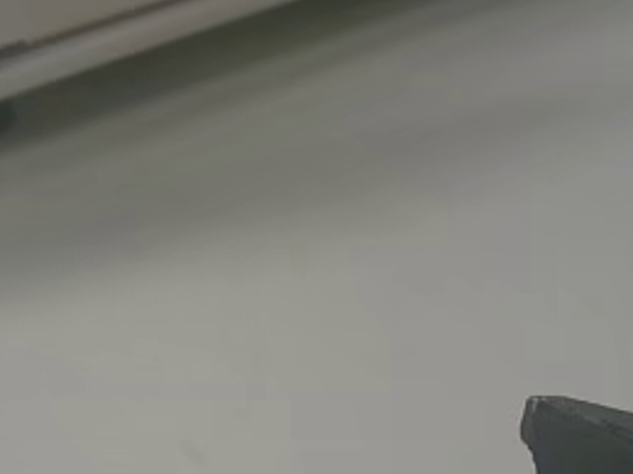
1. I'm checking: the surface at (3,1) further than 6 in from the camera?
yes
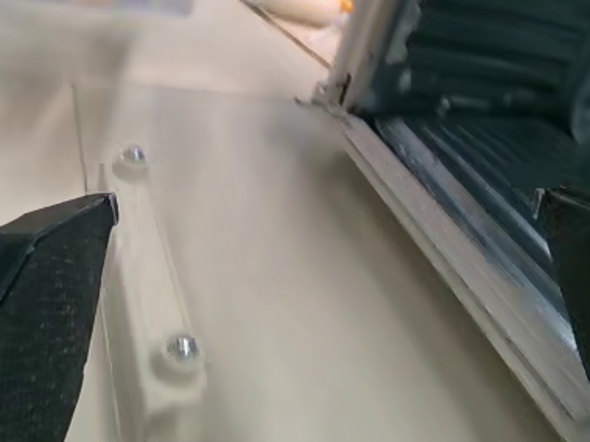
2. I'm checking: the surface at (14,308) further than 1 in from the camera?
yes
